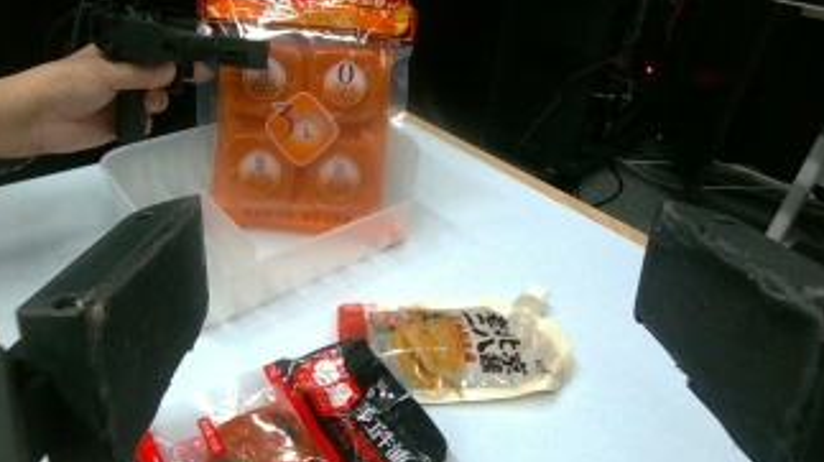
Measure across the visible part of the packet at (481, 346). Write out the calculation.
Physical size ≈ 13.7 cm
Edge pixels: (380, 356), (566, 338)
Apparent size = √((566 − 380)² + (356 − 338)²) = 187 px
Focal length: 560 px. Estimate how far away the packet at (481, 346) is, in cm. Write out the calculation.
Depth = focal length × physical size ÷ apparent size = 560 × 13.7 ÷ 187 = 41.0 cm
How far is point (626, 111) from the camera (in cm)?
191.0
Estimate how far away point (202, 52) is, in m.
0.41
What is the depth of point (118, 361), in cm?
6.7
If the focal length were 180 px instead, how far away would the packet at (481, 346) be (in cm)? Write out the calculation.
Depth = focal length × physical size ÷ apparent size = 180 × 13.7 ÷ 187 = 13.2 cm
